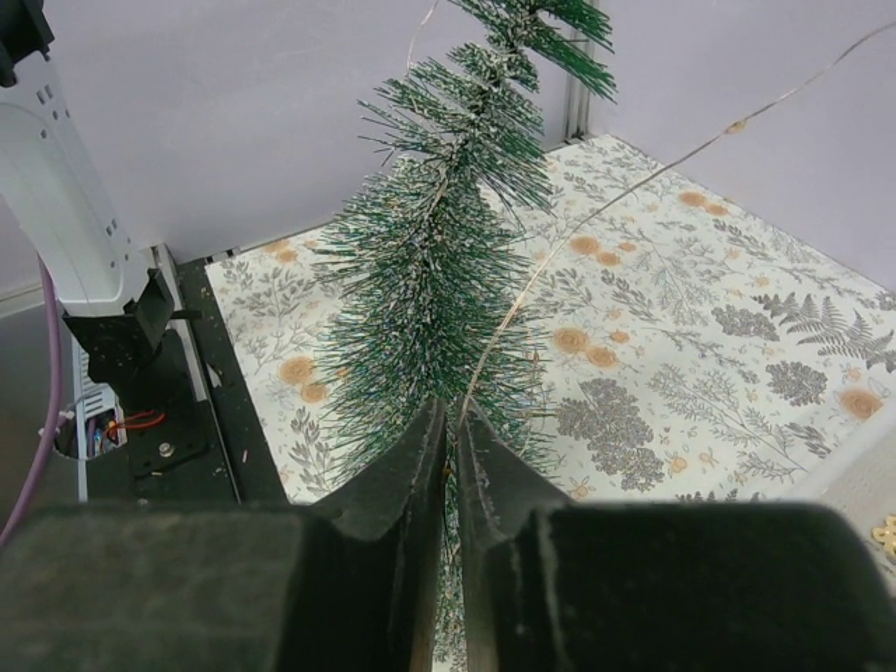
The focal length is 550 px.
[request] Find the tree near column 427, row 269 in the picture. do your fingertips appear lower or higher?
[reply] lower
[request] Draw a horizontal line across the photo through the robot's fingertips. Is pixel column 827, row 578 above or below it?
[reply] below
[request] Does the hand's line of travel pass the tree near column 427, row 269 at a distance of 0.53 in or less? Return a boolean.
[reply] false
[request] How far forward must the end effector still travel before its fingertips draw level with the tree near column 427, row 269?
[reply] 87 mm
